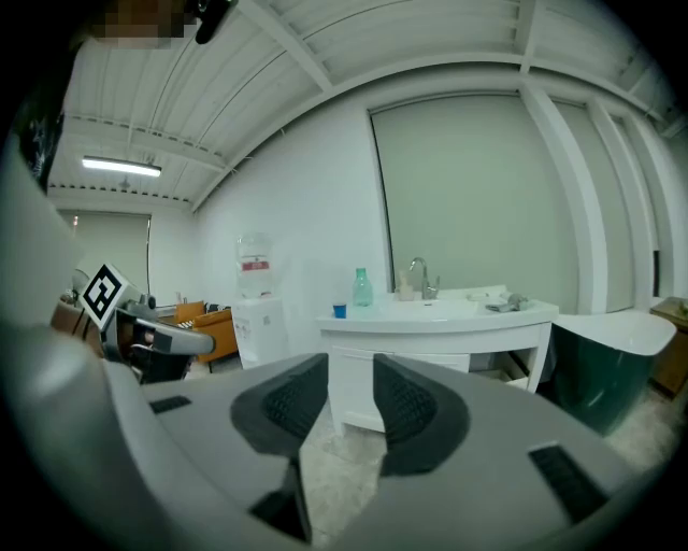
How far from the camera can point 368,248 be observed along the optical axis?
1158 millimetres

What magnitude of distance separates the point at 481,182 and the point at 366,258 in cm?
107.0

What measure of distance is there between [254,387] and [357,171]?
1414 mm

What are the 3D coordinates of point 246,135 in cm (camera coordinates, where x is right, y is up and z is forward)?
(-138.3, 184.9, 160.2)

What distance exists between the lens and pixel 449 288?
1056 mm

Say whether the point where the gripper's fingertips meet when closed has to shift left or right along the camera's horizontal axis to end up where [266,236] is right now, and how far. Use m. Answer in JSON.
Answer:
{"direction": "left", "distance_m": 0.617}

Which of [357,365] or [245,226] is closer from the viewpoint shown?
[357,365]

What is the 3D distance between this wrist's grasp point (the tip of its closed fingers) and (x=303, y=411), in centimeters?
4.6

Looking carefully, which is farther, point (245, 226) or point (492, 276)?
point (245, 226)

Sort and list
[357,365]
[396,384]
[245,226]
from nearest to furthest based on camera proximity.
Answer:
[396,384]
[357,365]
[245,226]

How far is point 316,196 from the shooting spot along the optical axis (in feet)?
4.442

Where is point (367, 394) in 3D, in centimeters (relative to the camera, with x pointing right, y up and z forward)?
(8.8, -58.7, 66.5)

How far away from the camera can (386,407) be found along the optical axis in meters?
0.087

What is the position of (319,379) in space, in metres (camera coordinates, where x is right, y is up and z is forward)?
(-0.019, -0.071, 0.095)

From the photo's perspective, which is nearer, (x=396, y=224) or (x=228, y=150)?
(x=396, y=224)

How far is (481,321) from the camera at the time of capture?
1.512 ft

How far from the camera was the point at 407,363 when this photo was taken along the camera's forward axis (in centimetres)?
8.8

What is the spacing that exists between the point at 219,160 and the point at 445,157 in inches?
118.39

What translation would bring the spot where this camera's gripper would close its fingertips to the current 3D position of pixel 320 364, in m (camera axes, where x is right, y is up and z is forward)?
(-0.011, -0.007, -0.010)

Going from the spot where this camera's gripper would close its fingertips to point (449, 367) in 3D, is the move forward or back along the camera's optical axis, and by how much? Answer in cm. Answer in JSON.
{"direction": "forward", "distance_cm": 41.0}

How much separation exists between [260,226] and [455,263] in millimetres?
1953

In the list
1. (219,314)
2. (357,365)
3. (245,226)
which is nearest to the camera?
(357,365)

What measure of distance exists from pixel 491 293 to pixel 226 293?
10.104 feet

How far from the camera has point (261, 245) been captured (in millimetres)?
1107

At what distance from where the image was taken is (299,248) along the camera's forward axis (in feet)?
4.738

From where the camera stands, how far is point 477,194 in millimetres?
949

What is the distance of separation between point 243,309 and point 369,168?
1.382 m
